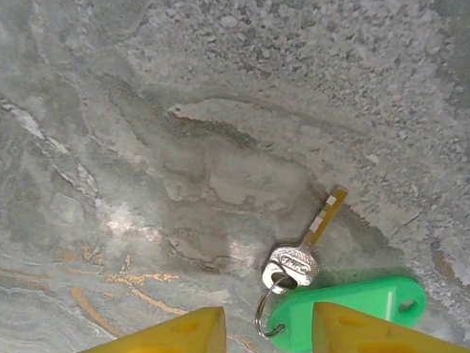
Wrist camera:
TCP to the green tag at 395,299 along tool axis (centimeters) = 1.5
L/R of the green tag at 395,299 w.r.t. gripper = right
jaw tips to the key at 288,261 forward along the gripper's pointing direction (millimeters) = 17
